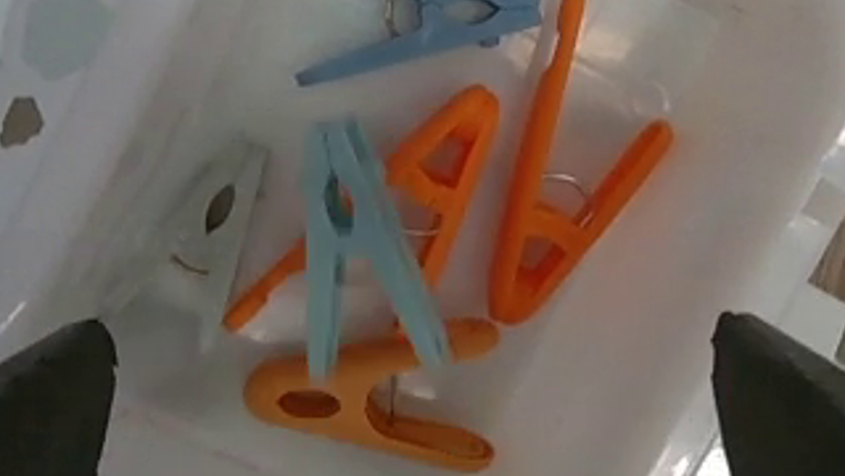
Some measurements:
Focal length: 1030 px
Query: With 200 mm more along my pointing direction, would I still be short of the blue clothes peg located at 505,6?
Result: no
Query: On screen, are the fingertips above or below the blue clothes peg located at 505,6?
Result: below
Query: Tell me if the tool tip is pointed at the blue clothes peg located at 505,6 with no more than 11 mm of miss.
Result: no
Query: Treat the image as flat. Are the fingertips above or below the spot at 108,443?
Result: above
